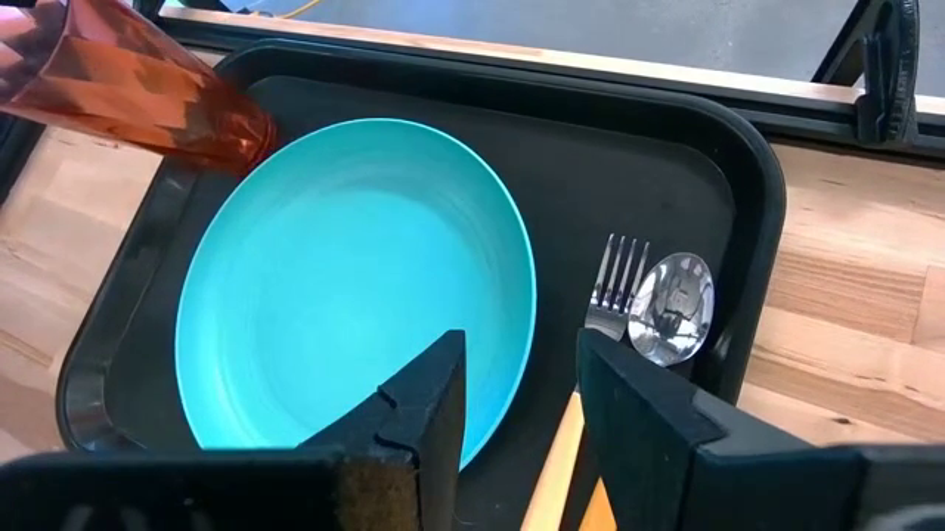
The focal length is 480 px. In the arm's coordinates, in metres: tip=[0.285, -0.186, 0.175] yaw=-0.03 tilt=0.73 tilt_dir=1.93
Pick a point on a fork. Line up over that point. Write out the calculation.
Fork: at (609, 288)
Spot straight below the gripper: (602, 391)
Offset right in the image ≈ 0.009 m
Offset up in the image ≈ 0.058 m
Image right, in the arm's axes = (cos(yaw), sin(yaw)) = (cos(-0.03), sin(-0.03)) = (1.000, -0.030)
Image up, in the arm's axes = (-sin(yaw), cos(yaw)) = (0.030, 1.000)
Move = offset right × image right + offset up × image up = 0.009 × (1.000, -0.030) + 0.058 × (0.030, 1.000) = (0.011, 0.058) m
New position = tip + move = (0.285, -0.186) + (0.011, 0.058) = (0.296, -0.128) m
Distance to move = √(0.011² + 0.058²) = 0.059 m
Lined up before the move (within 0.02 m)? 0.059 ≥ 0.02, so no
